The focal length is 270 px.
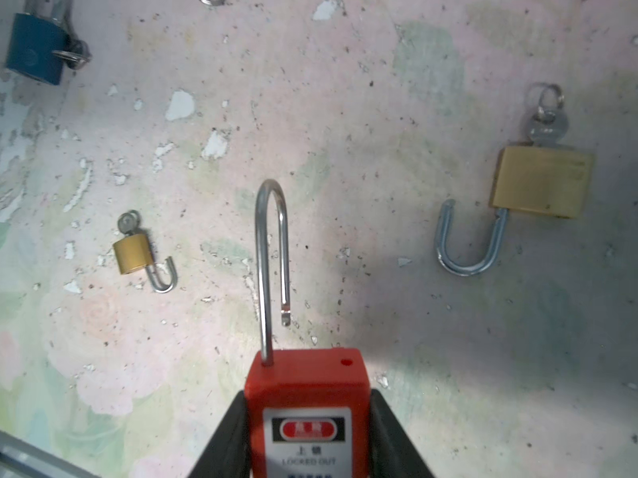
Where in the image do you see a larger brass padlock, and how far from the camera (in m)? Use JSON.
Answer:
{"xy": [540, 182], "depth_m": 0.127}

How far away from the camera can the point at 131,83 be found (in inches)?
6.96

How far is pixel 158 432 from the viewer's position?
0.17 metres

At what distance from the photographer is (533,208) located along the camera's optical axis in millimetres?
128

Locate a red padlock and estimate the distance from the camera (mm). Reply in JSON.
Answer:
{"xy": [306, 384], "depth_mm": 74}

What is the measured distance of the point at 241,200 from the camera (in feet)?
0.53

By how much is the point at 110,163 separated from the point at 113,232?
4.4cm

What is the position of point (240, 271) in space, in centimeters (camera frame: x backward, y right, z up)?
(-16.2, -4.8, -1.9)

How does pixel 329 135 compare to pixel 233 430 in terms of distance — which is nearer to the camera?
pixel 233 430

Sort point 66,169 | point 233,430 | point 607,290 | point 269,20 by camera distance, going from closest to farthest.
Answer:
point 233,430 < point 607,290 < point 269,20 < point 66,169

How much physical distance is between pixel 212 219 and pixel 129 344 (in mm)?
101

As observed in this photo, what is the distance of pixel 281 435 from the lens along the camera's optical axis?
0.07m

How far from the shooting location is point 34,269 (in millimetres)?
190

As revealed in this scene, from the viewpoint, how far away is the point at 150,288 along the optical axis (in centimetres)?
17.3

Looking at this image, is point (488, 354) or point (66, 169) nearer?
point (488, 354)

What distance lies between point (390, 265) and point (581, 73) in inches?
4.74

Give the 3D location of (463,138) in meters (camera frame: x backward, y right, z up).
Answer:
(-0.142, 0.073, 0.047)

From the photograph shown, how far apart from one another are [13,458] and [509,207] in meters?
0.38

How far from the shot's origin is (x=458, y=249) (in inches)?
5.58
